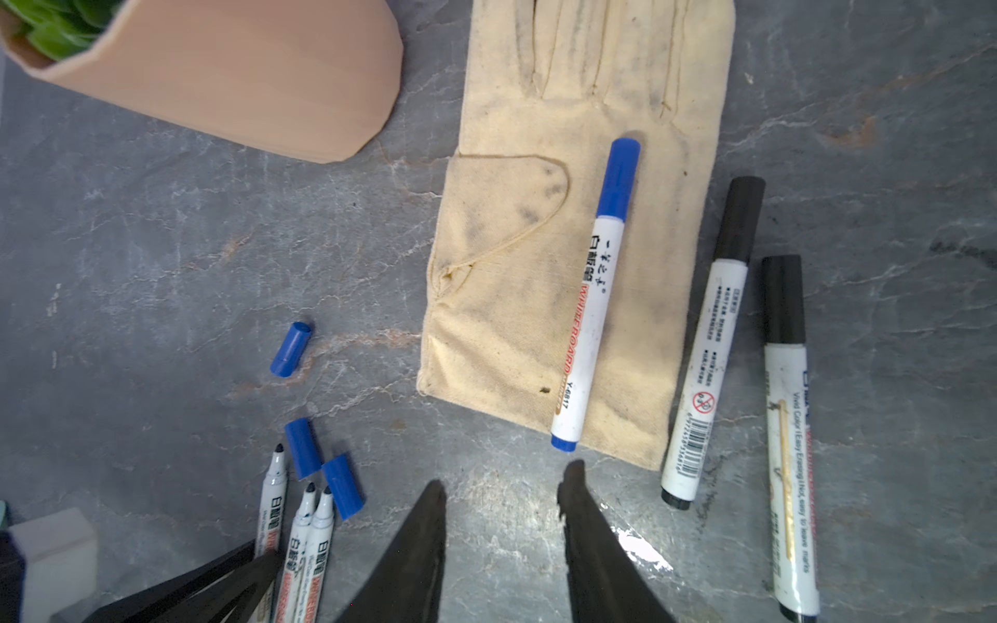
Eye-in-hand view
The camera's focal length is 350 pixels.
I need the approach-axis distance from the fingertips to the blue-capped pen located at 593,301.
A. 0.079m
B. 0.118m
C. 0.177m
A
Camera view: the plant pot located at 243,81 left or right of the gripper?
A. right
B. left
B
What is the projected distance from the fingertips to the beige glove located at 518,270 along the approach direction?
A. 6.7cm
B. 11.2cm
B
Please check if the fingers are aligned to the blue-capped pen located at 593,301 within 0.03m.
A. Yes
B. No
B
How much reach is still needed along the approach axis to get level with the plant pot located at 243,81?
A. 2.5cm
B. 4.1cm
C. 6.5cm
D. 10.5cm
D
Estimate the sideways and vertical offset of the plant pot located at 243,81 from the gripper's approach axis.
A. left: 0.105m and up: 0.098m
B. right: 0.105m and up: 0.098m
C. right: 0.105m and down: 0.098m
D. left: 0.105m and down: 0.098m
A
